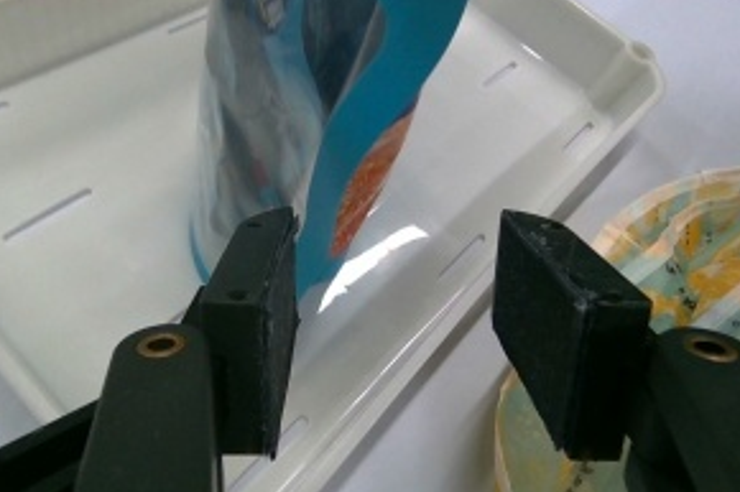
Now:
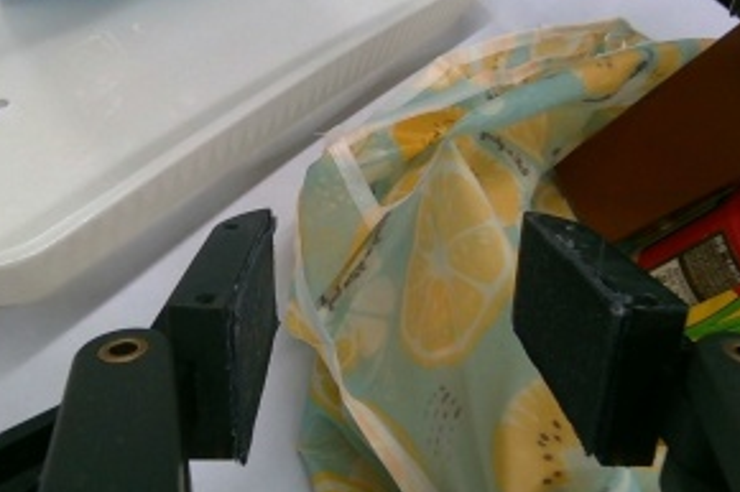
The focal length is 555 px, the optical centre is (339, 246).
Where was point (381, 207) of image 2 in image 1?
hidden
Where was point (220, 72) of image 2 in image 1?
[384, 239]
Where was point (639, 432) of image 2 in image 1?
on the gripper
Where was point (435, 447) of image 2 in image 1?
out of view
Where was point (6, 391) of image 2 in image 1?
out of view
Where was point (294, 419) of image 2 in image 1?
out of view
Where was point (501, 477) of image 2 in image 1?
out of view
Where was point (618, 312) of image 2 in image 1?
on the gripper
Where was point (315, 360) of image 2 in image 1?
out of view
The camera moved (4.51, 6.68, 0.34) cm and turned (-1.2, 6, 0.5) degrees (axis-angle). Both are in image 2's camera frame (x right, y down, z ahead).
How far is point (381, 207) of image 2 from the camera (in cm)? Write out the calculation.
Same point in image 1: hidden, so can't triangulate
Estimated depth ~ 18.1 cm
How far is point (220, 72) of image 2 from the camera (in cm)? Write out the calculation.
Same point in image 1: (384, 239)
Lens distortion: small
Without the rotation = (384, 239) rotated by (1.2, -6, -0.5) degrees = (326, 227)
Parallax in y = 227 - 72 = 155 px
Pixels from centre = 227 - 246 = -19 px
Depth = (focal length * move down - pixels from centre * move ahead) / parallax = (555 * 6.68 - (-19) * 0.34) / 155 = (3707.4 - (-6.46)) / 155 = 3713.86 / 155 = 24.0 cm
